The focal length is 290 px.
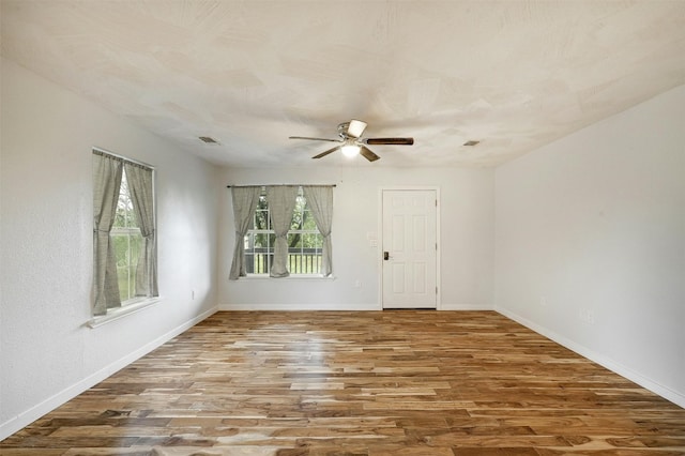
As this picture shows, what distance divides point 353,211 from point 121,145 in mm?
3252

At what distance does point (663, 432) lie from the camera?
192 cm

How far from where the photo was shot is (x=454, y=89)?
7.30ft

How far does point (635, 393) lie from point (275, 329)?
3712mm

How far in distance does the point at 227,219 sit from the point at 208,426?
11.5 feet

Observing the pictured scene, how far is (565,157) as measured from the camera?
3.39m

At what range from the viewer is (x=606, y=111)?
2.67 meters

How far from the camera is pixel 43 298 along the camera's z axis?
209 cm

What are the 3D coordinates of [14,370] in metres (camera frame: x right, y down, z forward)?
(-2.17, 0.95, 1.90)

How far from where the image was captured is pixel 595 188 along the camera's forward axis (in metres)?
3.00

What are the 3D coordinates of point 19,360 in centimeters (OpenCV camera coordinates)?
(-217, 89, 193)

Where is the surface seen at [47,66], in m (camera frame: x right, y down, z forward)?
(-2.01, -1.10, 1.96)

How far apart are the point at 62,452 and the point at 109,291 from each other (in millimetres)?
1270

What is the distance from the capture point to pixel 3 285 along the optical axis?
1.85 m

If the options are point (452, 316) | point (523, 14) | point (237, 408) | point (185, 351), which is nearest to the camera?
point (523, 14)

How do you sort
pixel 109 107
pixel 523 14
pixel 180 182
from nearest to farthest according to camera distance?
1. pixel 523 14
2. pixel 109 107
3. pixel 180 182

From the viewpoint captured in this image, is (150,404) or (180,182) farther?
(180,182)

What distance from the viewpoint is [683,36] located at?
5.30 ft

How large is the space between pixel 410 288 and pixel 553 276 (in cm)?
207

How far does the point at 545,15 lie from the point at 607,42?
20.4 inches

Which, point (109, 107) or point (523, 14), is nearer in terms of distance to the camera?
point (523, 14)

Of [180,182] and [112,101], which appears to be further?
[180,182]

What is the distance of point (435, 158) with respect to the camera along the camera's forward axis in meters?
4.41
